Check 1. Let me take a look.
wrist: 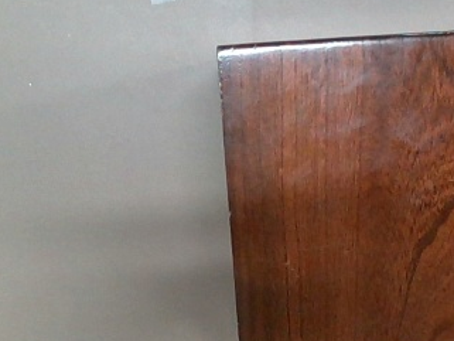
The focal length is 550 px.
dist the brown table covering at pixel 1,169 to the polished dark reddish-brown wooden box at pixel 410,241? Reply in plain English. Around 42.2 cm, point to point.
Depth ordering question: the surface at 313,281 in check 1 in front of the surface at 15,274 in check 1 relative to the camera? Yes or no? Yes.
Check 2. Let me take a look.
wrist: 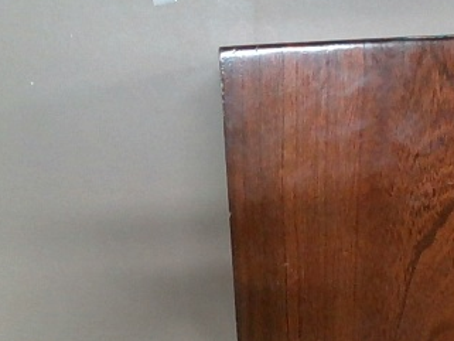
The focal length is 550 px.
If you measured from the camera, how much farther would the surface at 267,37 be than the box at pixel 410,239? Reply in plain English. Estimated 18.6 cm.
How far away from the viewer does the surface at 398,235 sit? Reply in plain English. Maybe 37.8 cm.
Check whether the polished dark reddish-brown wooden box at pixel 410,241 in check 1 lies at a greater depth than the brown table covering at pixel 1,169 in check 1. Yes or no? No.
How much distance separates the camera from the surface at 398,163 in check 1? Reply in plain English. 36.8 cm, roughly.
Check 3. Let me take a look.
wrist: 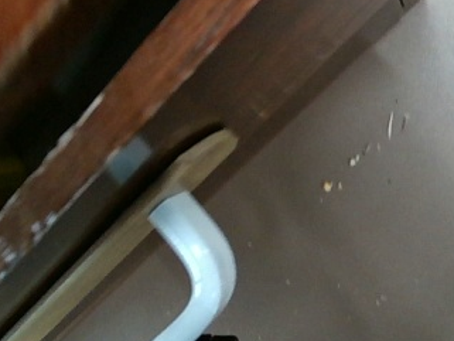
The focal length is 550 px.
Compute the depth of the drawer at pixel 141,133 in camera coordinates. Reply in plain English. Somewhere near 10.3 cm.
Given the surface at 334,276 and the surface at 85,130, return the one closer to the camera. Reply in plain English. The surface at 85,130 sits closer.
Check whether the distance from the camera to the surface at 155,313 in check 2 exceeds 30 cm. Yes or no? Yes.
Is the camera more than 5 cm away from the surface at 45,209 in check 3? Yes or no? Yes.
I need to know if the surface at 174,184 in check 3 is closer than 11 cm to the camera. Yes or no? No.
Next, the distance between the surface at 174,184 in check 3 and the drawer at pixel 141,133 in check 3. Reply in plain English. 3.7 cm or so.
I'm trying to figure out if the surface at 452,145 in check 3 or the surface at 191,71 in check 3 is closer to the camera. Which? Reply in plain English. The surface at 191,71 in check 3 is nearer the lens.
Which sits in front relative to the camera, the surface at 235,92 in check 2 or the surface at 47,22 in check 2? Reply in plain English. The surface at 235,92 in check 2 is nearer the lens.
